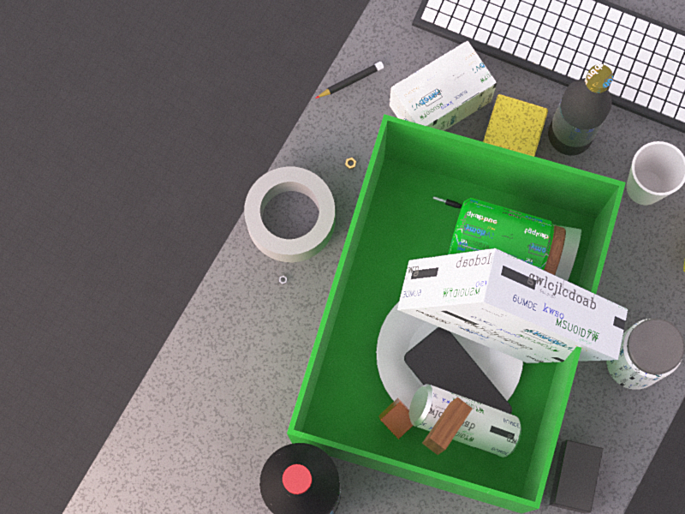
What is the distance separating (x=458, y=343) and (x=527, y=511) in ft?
0.73

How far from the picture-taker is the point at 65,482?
8.178ft

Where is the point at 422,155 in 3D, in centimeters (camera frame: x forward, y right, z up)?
(182.4, 10.2, 12.9)

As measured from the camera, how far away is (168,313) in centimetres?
255.4

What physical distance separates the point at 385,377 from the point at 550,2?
1.818 ft

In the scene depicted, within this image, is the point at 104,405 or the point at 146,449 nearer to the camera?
the point at 146,449

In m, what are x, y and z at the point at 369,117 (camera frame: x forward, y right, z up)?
(1.903, 0.036, 0.185)

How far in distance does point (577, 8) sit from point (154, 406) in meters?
0.77

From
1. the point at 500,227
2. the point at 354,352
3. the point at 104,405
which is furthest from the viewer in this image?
the point at 104,405

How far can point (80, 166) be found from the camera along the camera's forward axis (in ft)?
8.57

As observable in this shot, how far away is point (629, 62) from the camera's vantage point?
1.90m

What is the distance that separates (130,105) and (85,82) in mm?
96

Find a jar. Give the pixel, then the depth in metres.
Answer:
(647,354), 1.692 metres

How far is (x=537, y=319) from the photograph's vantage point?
161.7 cm

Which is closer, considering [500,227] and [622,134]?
[500,227]

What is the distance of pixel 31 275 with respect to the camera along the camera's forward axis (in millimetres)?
2569

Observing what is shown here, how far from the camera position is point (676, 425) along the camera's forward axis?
2.51 meters

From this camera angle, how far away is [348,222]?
187.4 cm
